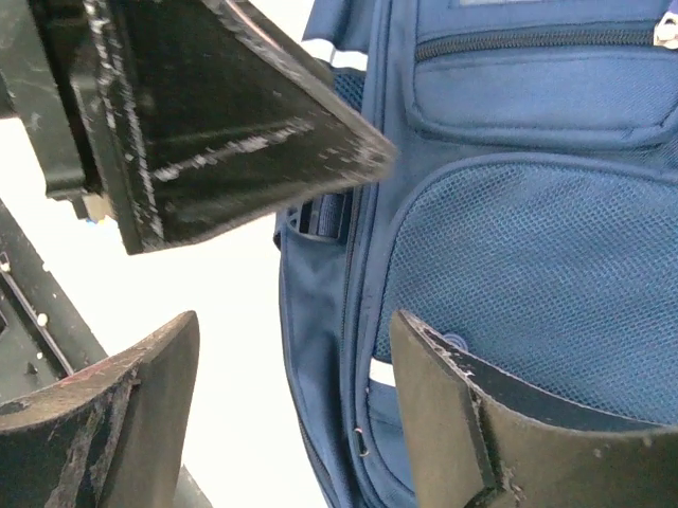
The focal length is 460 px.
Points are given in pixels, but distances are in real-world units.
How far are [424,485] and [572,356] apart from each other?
0.109 meters

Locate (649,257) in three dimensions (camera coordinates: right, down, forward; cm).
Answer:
(12.0, 0.1, 18.3)

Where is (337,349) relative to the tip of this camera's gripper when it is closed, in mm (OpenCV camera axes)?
(13, 31, 105)

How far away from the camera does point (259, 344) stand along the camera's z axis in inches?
11.82

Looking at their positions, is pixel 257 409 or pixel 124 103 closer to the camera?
pixel 124 103

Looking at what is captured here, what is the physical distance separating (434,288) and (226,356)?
0.539ft

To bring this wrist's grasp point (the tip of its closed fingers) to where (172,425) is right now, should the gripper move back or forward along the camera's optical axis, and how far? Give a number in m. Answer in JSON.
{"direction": "back", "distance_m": 0.036}

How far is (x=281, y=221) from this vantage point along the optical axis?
0.914 feet

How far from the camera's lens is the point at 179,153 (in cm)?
11.5

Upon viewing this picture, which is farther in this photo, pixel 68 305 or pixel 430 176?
pixel 68 305

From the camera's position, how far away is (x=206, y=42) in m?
0.106

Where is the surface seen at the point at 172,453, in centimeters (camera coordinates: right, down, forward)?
(-4.2, 5.1, 11.3)

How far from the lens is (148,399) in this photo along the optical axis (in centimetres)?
9.4

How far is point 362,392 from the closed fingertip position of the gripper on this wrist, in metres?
0.074

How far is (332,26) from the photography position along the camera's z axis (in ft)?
0.874

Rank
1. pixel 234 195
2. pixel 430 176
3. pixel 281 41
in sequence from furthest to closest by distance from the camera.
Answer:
pixel 430 176, pixel 281 41, pixel 234 195

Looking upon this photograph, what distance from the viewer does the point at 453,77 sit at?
0.686ft

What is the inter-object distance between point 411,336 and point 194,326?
0.064m

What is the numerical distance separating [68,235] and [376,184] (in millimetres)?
244

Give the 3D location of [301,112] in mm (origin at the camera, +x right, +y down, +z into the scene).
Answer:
(-10, -39, 126)

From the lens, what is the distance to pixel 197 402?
0.299 metres

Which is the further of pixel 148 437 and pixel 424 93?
pixel 424 93

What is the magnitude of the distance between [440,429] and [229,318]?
230 millimetres

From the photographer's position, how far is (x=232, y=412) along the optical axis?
295mm

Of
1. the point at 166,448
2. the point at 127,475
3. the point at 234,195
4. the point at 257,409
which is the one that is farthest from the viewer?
the point at 257,409

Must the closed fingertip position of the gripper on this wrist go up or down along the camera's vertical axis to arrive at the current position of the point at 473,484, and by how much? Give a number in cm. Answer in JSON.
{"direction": "down", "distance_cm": 1.8}

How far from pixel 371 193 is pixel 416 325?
115 mm
